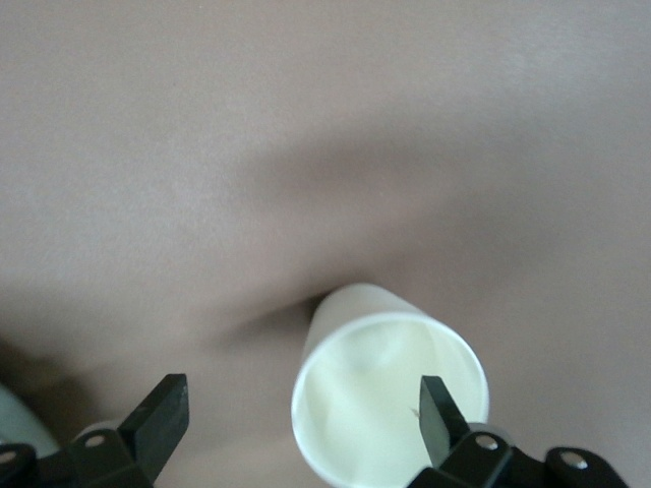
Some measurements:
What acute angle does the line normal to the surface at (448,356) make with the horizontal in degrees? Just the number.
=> 4
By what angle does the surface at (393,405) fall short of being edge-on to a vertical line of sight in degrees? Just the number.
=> 12
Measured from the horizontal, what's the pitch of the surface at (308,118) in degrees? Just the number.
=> 0
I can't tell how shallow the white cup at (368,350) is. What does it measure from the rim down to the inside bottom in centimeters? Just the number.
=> 7.4
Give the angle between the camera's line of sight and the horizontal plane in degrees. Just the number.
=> 80
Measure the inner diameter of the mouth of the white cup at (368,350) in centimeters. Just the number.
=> 7.1
